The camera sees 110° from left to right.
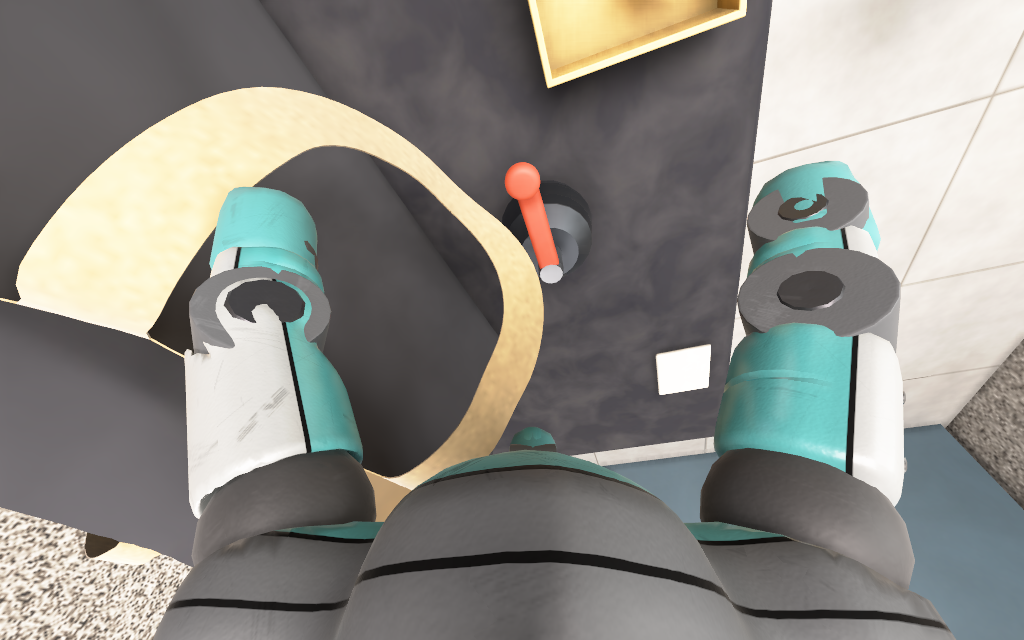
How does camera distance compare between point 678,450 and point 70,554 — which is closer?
point 70,554

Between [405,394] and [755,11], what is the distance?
32.7 cm

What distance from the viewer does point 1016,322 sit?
135.3 centimetres

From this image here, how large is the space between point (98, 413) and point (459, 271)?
26.4cm

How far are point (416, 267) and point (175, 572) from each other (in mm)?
1229

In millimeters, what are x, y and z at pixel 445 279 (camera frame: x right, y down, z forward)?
(-61, -37, 334)

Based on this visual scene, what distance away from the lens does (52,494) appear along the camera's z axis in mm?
214

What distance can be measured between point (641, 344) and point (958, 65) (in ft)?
3.779

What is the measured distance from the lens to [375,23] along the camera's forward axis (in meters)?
0.227

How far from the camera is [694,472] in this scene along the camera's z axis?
1.999 metres

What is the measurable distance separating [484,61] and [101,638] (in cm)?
134.7

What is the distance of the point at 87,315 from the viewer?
96 millimetres

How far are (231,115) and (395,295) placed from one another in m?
0.168

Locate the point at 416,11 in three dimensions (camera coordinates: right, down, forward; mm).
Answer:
(-59, -190, 223)

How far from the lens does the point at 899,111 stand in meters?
0.898

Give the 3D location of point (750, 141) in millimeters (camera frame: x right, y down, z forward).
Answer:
(178, -133, 270)

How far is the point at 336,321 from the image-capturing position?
219 mm

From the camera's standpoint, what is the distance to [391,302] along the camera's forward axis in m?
0.265

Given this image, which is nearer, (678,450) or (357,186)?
(357,186)

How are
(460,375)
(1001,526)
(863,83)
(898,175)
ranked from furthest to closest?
1. (1001,526)
2. (898,175)
3. (863,83)
4. (460,375)

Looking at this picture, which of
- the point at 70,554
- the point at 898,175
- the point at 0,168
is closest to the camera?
the point at 0,168

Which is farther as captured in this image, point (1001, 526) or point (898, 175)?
point (1001, 526)

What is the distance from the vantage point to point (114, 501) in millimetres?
231
